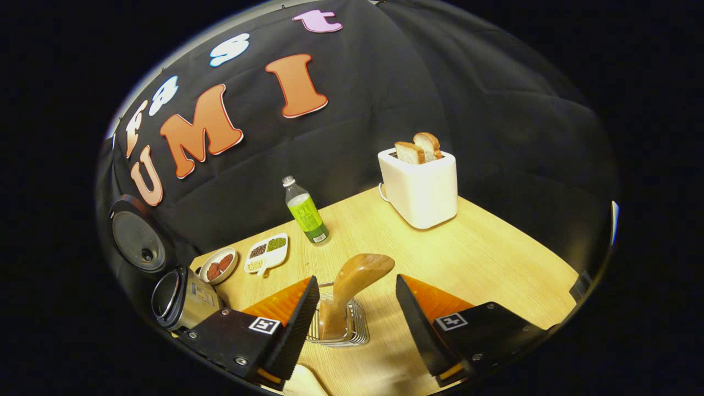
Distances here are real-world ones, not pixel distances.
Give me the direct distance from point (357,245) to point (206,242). Approximately 0.756 metres.
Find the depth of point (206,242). Approximately 0.613 metres.
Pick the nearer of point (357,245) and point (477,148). Point (357,245).
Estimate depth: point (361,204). Approximately 0.595 metres.
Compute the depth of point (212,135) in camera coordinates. Approximately 0.442 metres.
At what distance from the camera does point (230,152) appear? Approximately 0.499 metres.
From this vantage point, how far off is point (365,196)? Approximately 0.641 metres.
